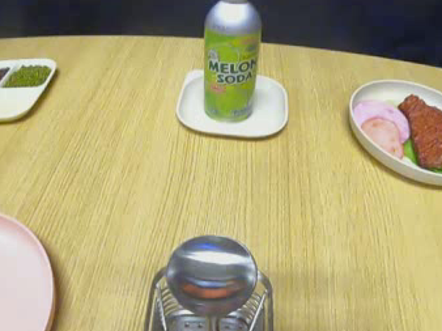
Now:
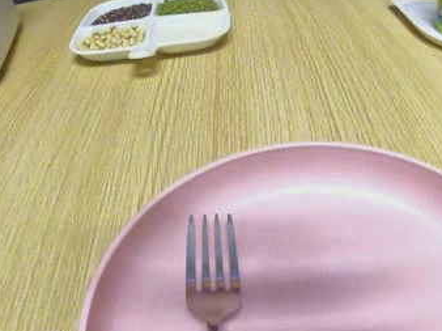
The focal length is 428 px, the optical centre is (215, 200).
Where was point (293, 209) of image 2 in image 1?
out of view
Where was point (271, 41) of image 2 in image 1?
[60, 116]
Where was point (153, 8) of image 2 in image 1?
[6, 76]
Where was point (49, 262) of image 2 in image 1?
out of view
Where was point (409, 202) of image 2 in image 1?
[27, 253]
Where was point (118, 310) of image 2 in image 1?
out of view
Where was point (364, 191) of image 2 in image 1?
[10, 242]
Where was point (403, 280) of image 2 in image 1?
[0, 294]
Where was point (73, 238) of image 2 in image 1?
out of view
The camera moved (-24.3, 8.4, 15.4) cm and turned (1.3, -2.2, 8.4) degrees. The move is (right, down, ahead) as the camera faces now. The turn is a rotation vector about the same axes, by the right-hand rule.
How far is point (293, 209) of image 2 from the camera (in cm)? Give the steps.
In image 1: out of view, so can't triangulate
Depth by eye: about 21.2 cm
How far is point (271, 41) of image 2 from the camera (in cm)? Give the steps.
In image 1: (60, 116)
Lens distortion: too large to triangulate
Depth by eye: about 36.7 cm
